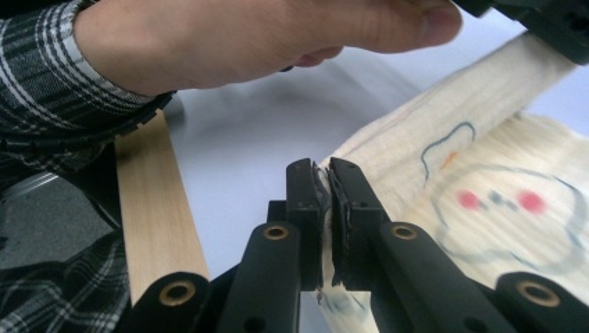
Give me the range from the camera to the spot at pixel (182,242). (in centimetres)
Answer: 16.7 cm
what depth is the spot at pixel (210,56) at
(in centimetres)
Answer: 13.1 cm
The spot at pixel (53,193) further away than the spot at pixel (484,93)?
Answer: yes
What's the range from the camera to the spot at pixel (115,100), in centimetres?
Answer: 15.5 cm
